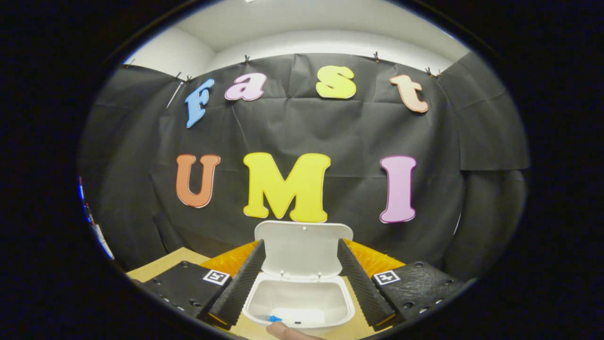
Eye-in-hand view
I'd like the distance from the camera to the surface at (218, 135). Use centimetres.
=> 62.6
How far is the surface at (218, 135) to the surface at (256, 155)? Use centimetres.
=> 25.2
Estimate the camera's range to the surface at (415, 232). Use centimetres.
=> 49.4
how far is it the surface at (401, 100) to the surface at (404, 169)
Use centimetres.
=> 39.0
